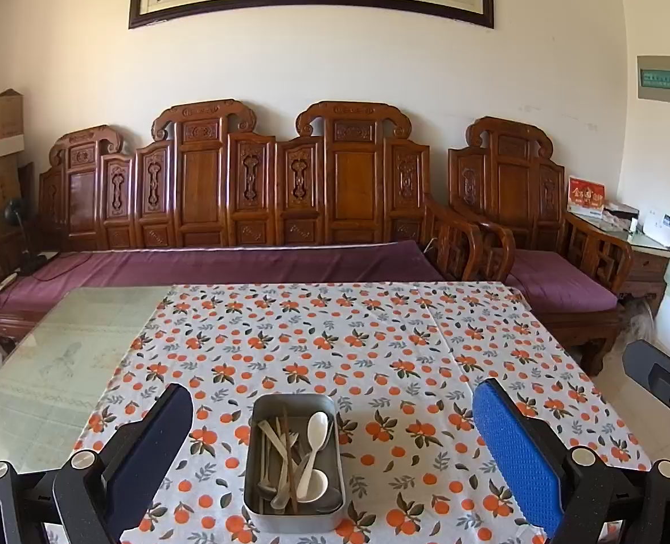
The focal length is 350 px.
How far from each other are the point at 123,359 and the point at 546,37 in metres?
2.274

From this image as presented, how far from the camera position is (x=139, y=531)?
0.309 meters

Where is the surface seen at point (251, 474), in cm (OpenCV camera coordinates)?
(-11.0, 26.6, 39.6)

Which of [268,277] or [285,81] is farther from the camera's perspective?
[285,81]

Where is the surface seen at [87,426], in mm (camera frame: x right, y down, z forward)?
(-432, 264, 453)

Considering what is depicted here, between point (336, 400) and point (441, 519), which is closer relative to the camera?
point (441, 519)

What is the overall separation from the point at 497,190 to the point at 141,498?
5.874 ft

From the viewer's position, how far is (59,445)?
400mm

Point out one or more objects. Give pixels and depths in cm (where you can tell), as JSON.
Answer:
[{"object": "orange-patterned tablecloth", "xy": [391, 355], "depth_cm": 68.7}, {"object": "carved wooden sofa", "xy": [249, 218], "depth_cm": 154.5}, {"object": "glass-topped table", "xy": [50, 383]}, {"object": "grey metal tray", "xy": [295, 517], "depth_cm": 32.2}]

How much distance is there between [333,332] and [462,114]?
133.4 centimetres

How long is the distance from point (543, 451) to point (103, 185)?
6.341 feet

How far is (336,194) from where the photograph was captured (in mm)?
1549

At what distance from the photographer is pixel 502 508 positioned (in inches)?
14.17

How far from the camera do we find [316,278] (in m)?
1.241

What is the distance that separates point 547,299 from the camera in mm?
1100

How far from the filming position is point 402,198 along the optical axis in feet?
5.127

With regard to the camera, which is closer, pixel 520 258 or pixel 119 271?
pixel 119 271

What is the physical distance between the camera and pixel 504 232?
3.533 ft
